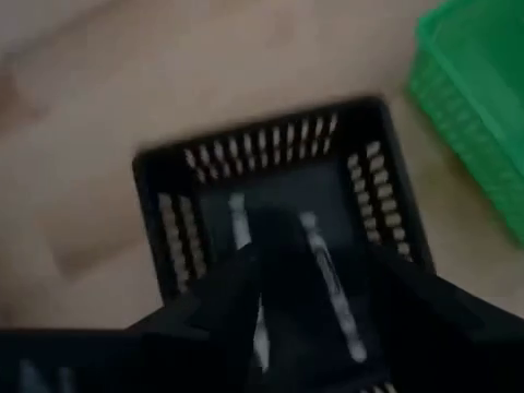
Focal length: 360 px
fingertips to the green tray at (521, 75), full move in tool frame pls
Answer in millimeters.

Right 136 mm, then up 54 mm, then forward 132 mm.

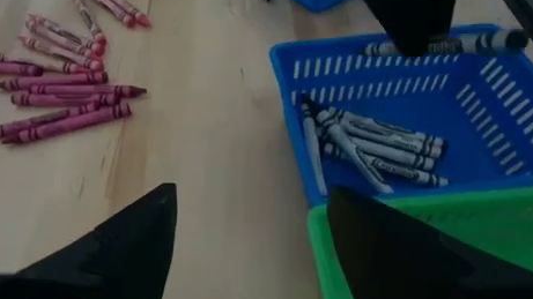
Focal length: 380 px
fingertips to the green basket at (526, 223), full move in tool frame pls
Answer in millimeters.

Right 146 mm, then down 51 mm, then forward 68 mm.

